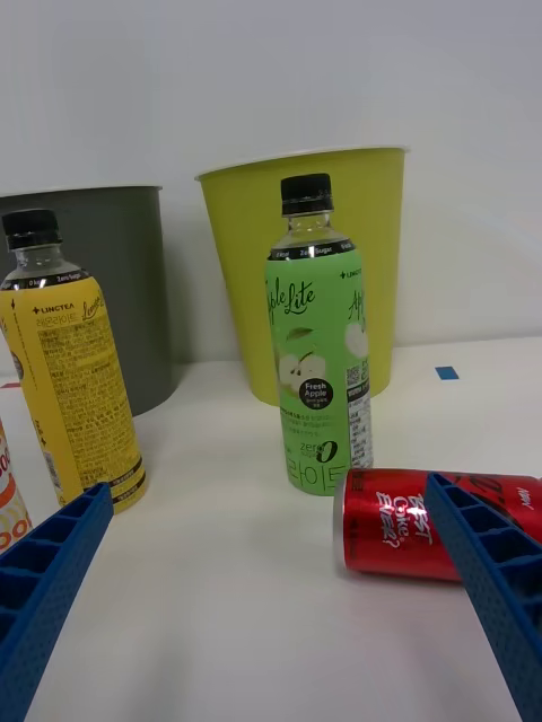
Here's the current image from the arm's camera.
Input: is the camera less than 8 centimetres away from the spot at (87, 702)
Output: No.
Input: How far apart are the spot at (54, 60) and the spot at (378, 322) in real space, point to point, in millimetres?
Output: The distance is about 482 millimetres.
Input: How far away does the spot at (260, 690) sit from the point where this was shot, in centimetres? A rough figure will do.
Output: The spot at (260, 690) sits about 19 centimetres away.
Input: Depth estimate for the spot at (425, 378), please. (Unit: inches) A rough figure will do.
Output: That's 19 inches.
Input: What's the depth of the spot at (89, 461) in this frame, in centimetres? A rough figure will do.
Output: The spot at (89, 461) sits about 30 centimetres away.
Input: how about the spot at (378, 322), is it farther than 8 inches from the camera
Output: Yes.
